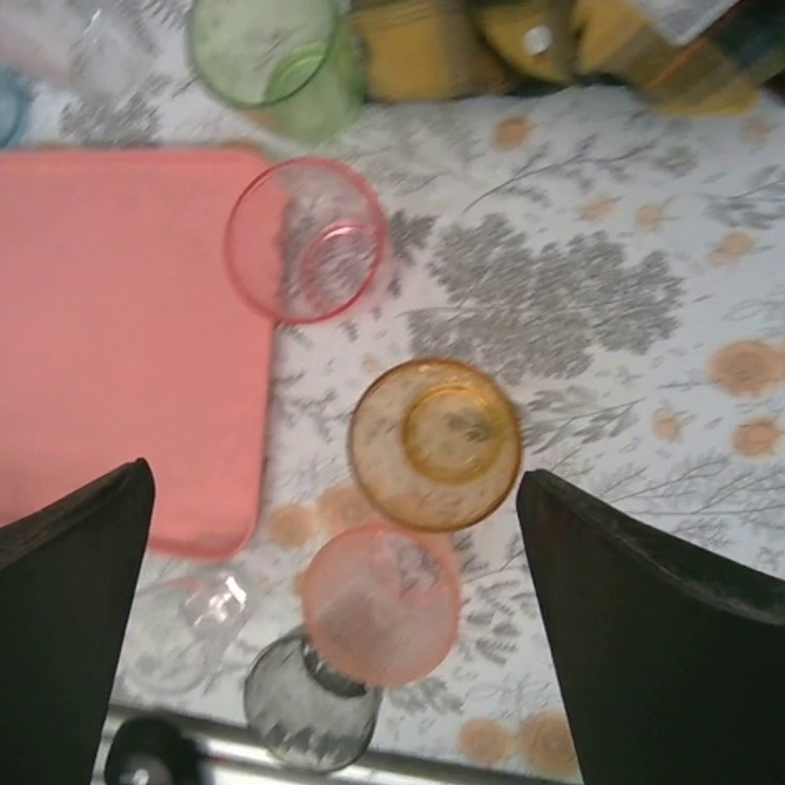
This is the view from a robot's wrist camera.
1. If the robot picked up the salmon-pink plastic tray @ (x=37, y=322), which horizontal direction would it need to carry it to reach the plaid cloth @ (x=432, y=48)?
Right
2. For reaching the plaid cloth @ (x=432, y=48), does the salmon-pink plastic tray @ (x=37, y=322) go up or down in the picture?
Up
